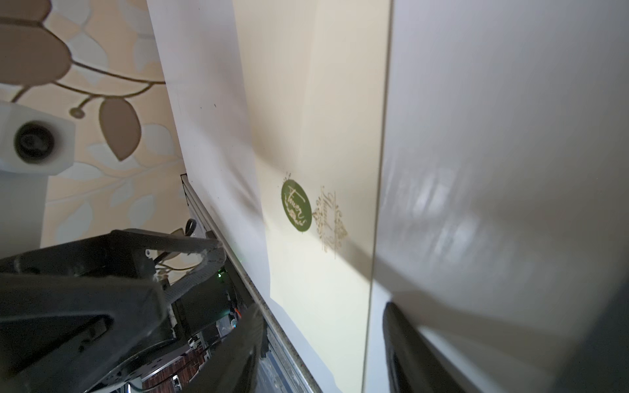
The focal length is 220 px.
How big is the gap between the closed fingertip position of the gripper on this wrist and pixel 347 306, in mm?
31

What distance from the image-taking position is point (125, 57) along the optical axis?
0.394 m

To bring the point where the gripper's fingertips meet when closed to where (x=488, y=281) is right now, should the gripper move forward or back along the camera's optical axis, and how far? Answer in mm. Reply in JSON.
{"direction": "back", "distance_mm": 32}

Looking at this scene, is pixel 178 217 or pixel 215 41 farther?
pixel 178 217

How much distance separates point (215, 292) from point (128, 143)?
362 millimetres

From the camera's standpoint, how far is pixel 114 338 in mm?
102

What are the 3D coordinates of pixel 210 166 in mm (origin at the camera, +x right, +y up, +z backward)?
(-139, 32, -280)

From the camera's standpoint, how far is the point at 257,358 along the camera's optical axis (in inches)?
3.74

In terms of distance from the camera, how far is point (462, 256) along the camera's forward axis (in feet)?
0.220

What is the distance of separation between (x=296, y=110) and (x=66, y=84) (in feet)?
1.627

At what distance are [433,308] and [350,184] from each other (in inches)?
2.08

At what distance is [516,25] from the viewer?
4.5cm

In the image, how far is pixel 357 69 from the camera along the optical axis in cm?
7.5

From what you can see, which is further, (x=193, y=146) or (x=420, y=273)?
(x=193, y=146)

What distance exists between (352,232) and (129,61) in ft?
1.721

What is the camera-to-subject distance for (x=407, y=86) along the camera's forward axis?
0.064m

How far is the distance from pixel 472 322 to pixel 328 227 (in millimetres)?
67

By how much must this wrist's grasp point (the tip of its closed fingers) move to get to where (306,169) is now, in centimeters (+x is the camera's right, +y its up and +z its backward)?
(-0.7, 6.2, -2.1)

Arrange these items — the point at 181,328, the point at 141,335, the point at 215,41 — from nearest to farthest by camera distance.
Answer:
the point at 141,335 < the point at 215,41 < the point at 181,328

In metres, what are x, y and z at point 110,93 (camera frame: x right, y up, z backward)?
(-0.380, 0.169, -0.399)

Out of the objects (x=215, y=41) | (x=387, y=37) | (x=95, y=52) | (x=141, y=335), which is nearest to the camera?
(x=387, y=37)

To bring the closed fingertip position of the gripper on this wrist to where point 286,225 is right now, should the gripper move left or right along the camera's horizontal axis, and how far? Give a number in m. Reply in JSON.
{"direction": "left", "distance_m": 0.024}

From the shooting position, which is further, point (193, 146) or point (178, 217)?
point (178, 217)

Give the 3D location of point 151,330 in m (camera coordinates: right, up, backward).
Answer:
(-0.081, -0.062, -0.106)

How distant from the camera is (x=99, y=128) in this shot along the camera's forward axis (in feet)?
1.336

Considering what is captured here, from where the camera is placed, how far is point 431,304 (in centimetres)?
8.0

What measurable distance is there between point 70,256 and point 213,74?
0.521 ft
